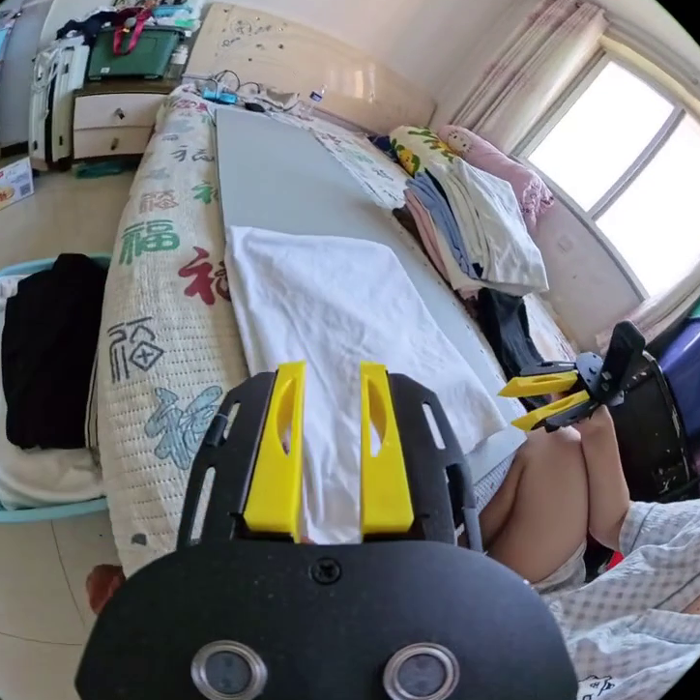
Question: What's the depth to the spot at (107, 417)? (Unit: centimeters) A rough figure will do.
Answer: That's 22 cm.

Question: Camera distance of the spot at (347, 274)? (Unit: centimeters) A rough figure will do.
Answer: It's 47 cm away.

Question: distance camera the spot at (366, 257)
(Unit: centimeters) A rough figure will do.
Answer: 53 cm from the camera.

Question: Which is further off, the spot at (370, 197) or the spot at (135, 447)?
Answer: The spot at (370, 197), it's more distant.

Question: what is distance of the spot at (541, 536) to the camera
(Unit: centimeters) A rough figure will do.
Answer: I'd estimate 40 cm.

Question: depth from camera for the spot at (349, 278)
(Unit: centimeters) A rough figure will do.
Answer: I'd say 47 cm.

